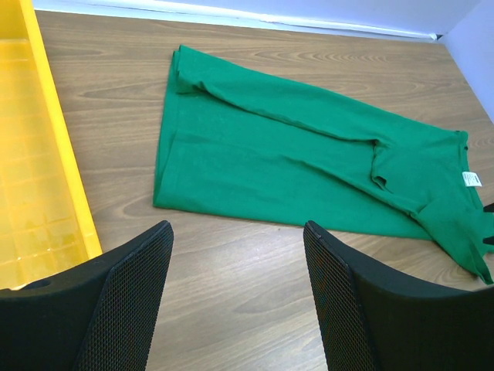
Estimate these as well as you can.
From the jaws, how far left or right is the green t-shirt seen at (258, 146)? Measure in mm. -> right: 20
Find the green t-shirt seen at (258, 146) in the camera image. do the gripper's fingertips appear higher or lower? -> lower
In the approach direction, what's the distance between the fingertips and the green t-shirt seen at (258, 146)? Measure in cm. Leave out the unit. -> 25
